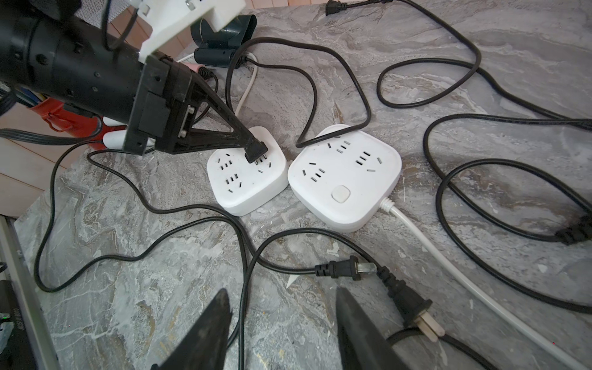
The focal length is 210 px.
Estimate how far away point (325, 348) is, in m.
0.177
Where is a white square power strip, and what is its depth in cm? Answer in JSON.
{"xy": [344, 172], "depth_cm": 21.6}
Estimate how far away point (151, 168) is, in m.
0.365
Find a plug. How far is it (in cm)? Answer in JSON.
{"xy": [348, 267], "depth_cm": 17.9}
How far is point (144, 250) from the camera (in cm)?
28.5
